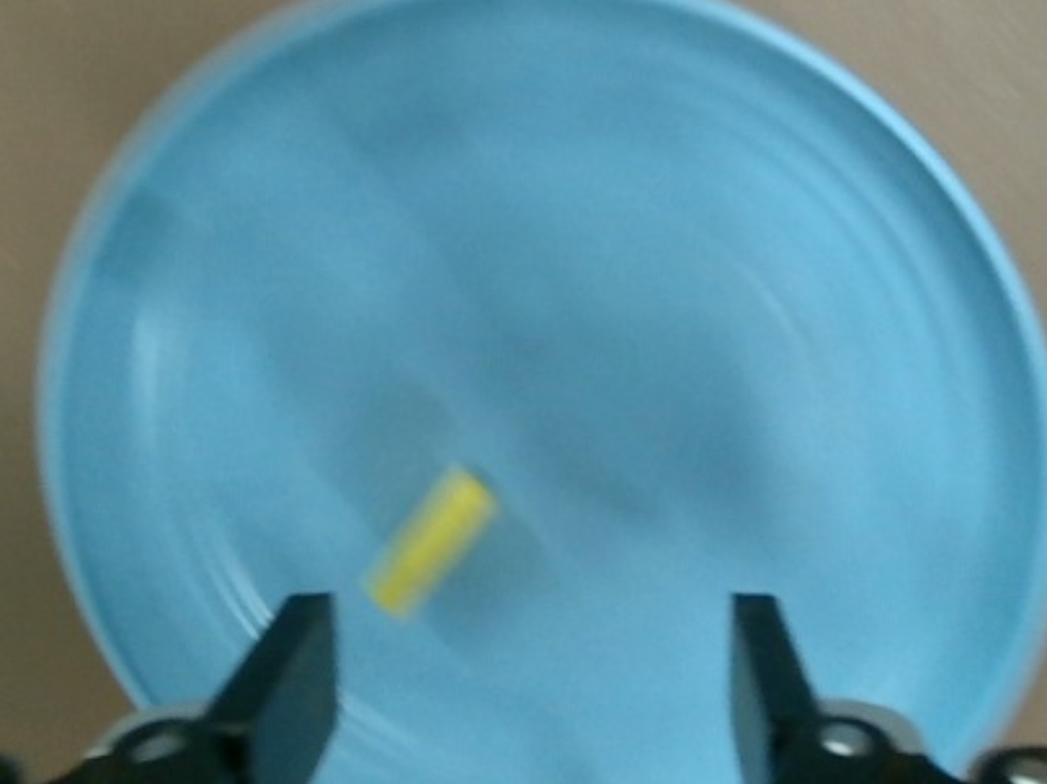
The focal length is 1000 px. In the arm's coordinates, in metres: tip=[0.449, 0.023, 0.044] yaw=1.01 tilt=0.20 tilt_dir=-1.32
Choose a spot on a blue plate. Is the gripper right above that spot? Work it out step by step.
Blue plate: at (547, 225)
Where the gripper would land: (576, 502)
Error right in the picture ≈ -0.004 m
Error up in the picture ≈ 0.059 m
Picture right, in the arm's axes = (cos(yaw), sin(yaw)) = (cos(1.01), sin(1.01)) = (0.532, 0.847)
Picture up, in the arm's axes = (-sin(yaw), cos(yaw)) = (-0.847, 0.532)
Move = error right * picture right + error up * picture up = -0.004 * (0.532, 0.847) + 0.059 * (-0.847, 0.532) = (-0.052, 0.028) m
Target = tip + move = (0.449, 0.023) + (-0.052, 0.028) = (0.397, 0.051) m
Distance to move = sqrt((-0.052)^2 + 0.028^2) = 0.059 m
Lined up (within 0.02 m)? 0.059 >= 0.02, so no
